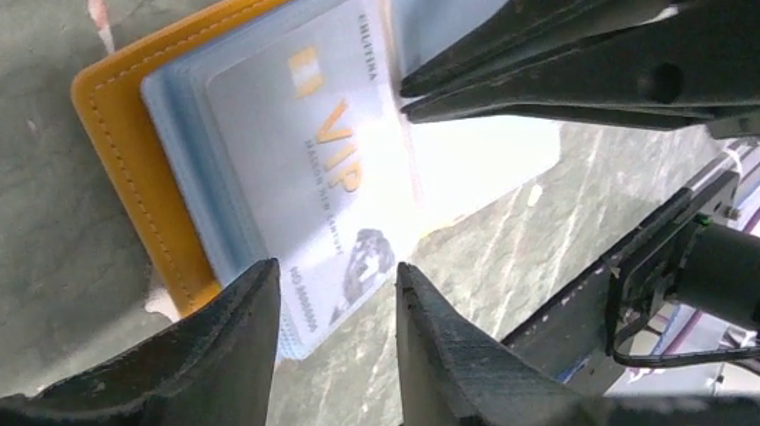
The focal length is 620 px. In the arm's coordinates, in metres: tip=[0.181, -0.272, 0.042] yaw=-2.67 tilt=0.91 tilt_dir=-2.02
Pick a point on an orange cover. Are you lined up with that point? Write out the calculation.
Orange cover: pixel (104, 91)
Where the gripper would land if it went straight down: (291, 251)
Gap right in the picture ≈ -0.039 m
Gap up in the picture ≈ 0.047 m
Picture right, in the arm's axes = (cos(yaw), sin(yaw)) = (cos(-2.67), sin(-2.67)) = (-0.891, -0.454)
Picture up, in the arm's axes = (-sin(yaw), cos(yaw)) = (0.454, -0.891)
Move = gap right · picture right + gap up · picture up = -0.039 · (-0.891, -0.454) + 0.047 · (0.454, -0.891) = (0.056, -0.024) m
Goal = tip + move = (0.181, -0.272) + (0.056, -0.024) = (0.237, -0.296) m
Length of the move = √(0.056² + (-0.024)²) = 0.061 m
Lined up (within 0.02 m)? 0.061 ≥ 0.02, so no
